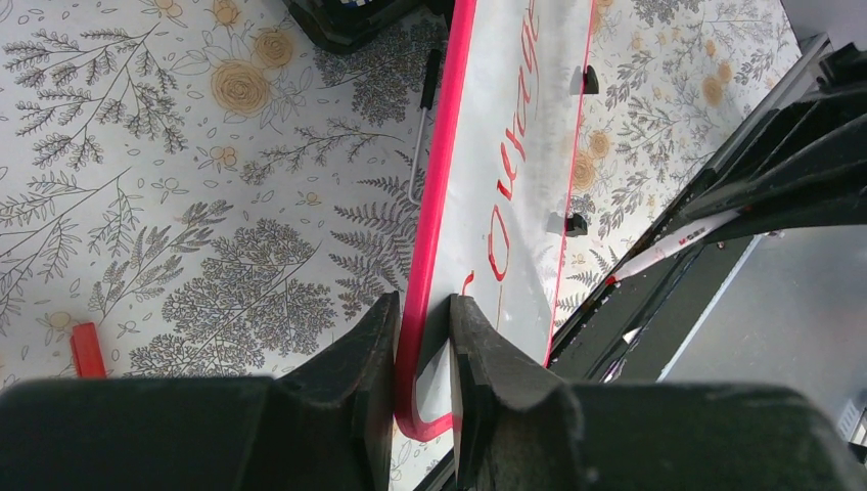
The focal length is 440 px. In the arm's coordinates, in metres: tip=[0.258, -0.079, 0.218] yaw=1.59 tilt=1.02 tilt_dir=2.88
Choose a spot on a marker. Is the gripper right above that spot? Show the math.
Marker: at (690, 232)
Spot straight below the gripper: (319, 294)
Error right in the picture ≈ 0.165 m
Error up in the picture ≈ 0.037 m
Picture right, in the arm's axes = (cos(yaw), sin(yaw)) = (cos(1.59), sin(1.59)) = (-0.019, 1.000)
Picture up, in the arm's axes = (-sin(yaw), cos(yaw)) = (-1.000, -0.019)
Move = error right × picture right + error up × picture up = 0.165 × (-0.019, 1.000) + 0.037 × (-1.000, -0.019) = (-0.040, 0.164) m
Target = tip + move = (0.258, -0.079) + (-0.040, 0.164) = (0.218, 0.085) m
Length of the move = √((-0.040)² + 0.164²) = 0.169 m
Lined up (within 0.02 m)? 0.169 ≥ 0.02, so no
